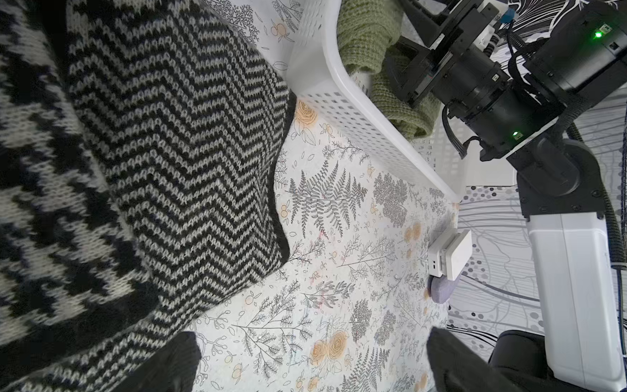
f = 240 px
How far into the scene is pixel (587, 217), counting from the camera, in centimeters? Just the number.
23.2
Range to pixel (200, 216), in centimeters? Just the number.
16.8
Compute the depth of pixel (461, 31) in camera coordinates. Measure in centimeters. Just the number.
25.0
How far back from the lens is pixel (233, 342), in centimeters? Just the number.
23.8
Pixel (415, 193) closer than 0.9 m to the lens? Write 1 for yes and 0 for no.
1
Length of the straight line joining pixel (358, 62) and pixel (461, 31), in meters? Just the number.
0.102
